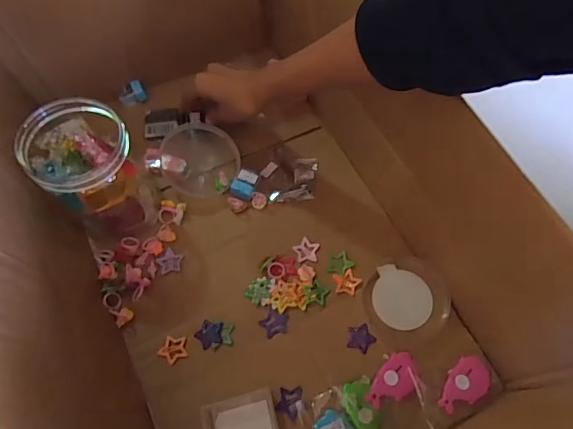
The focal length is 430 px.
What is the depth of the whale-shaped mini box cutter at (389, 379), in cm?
41.2
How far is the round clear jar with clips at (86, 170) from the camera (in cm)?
42.6
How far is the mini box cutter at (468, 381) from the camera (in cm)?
41.5
